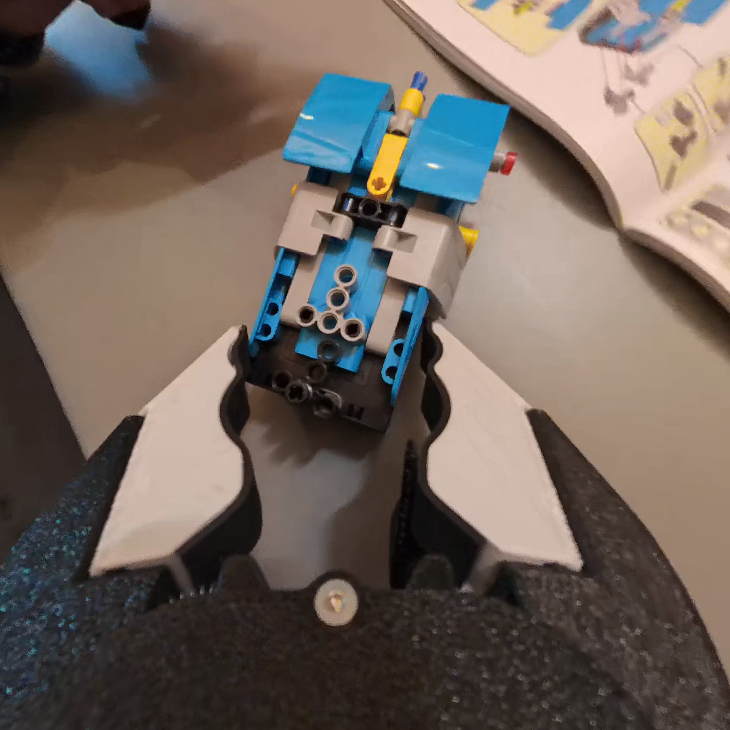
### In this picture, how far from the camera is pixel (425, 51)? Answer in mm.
Looks like 184 mm.

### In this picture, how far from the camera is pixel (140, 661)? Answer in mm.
Looks like 44 mm.

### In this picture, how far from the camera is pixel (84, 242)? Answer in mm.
Looks like 188 mm.

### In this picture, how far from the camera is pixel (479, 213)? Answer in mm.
Looks like 171 mm.

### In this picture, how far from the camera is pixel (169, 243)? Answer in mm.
Looks like 183 mm.

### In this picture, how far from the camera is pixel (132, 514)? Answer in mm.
Looks like 65 mm.

